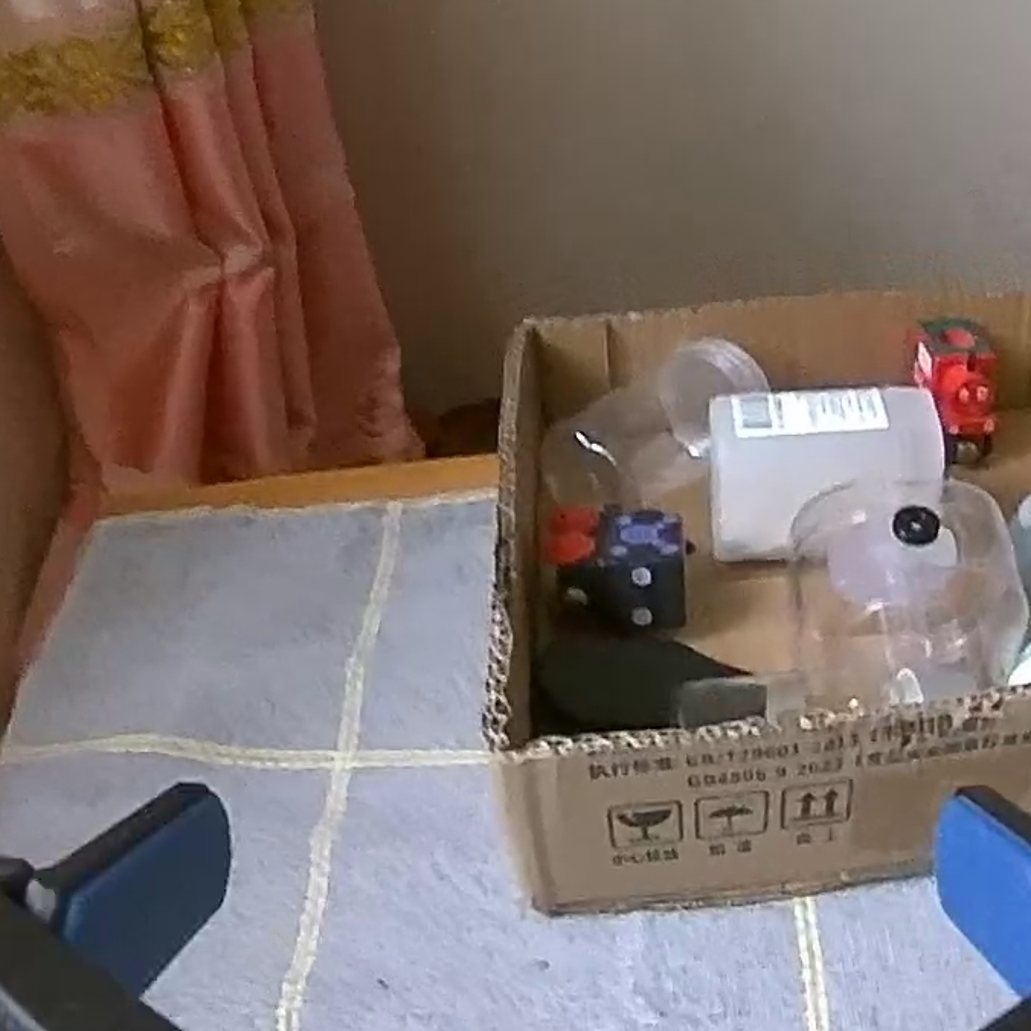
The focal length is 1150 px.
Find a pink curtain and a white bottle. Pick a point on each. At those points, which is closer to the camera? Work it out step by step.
Pink curtain: at (139, 86), depth ~ 59.9 cm
White bottle: at (825, 452), depth ~ 40.0 cm
Compare the depths: 40.0 < 59.9
Answer: white bottle
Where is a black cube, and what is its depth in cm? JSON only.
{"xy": [621, 557], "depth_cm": 39.3}
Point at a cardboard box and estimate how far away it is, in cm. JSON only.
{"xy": [903, 801], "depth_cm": 31.3}
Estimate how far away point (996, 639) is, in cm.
34.5
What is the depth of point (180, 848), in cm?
12.2
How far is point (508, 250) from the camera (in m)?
1.026
